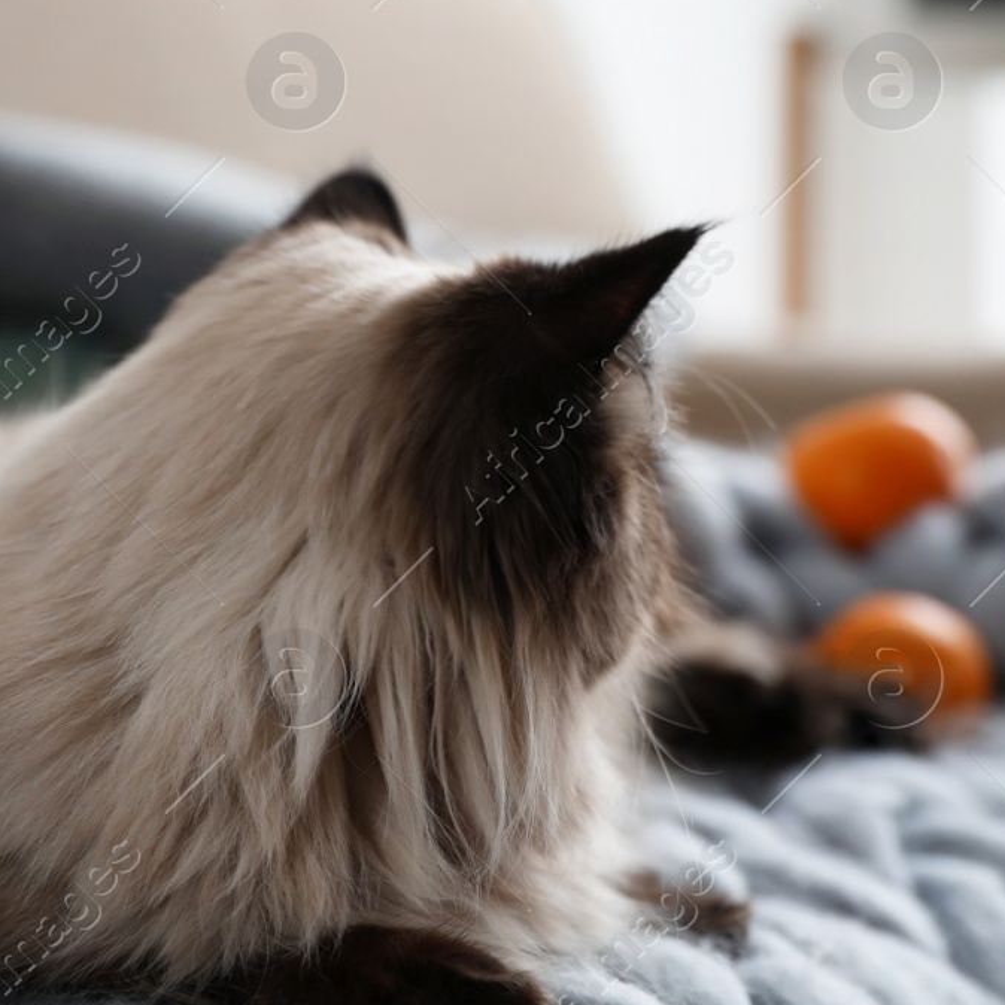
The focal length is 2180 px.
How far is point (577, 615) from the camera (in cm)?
53.7
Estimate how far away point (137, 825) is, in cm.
50.5
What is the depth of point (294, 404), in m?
0.524
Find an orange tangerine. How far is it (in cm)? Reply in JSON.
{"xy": [880, 461], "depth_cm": 81.7}
